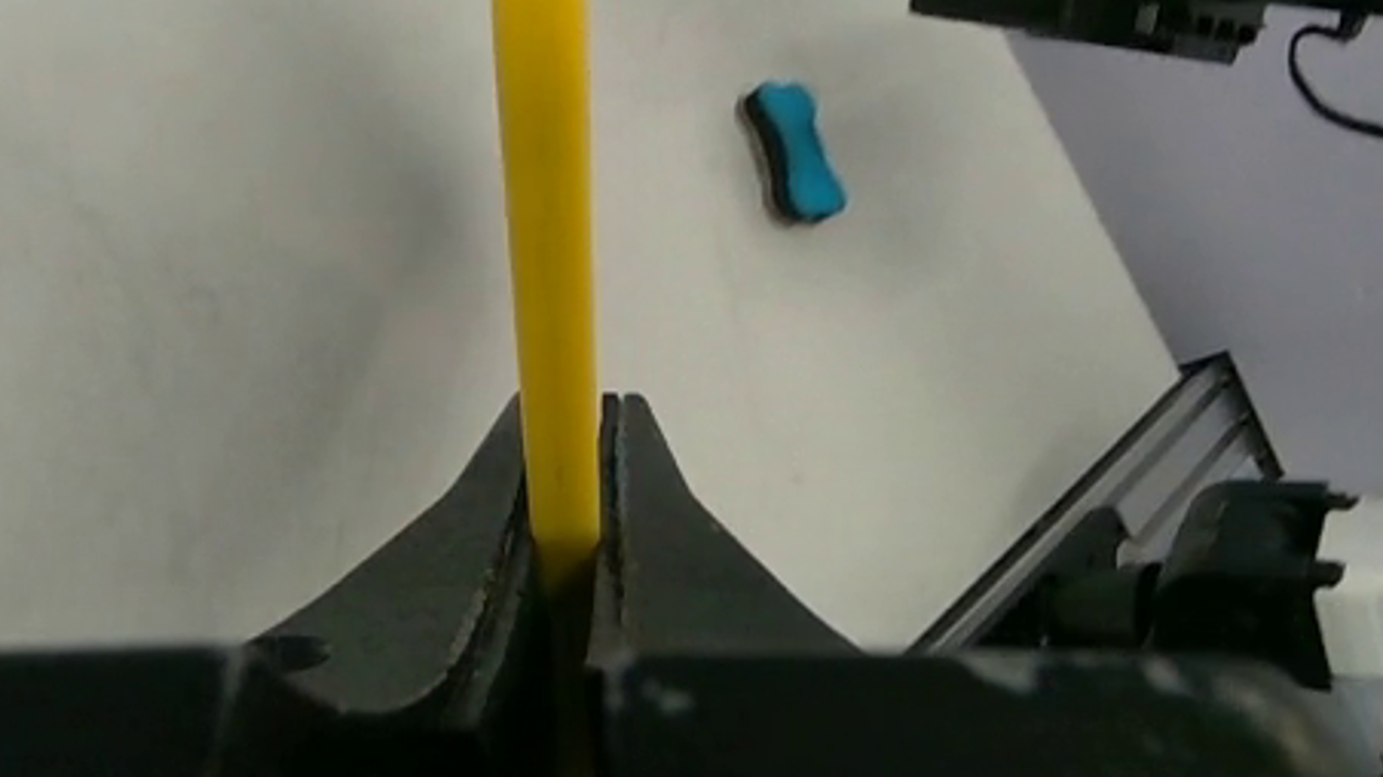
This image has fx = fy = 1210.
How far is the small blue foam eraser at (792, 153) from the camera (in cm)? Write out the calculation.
Actual size ≈ 7.3 cm
Opposite edges: (769, 85), (815, 221)
Size in pixels = √((815 − 769)² + (221 − 85)²) = 144 px
Distance from the camera = focal length × actual size / size in pixels = 1210 × 7.3 / 144 = 61.3 cm
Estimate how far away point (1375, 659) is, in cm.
47.5
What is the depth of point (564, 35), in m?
0.074
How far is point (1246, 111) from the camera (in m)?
0.776
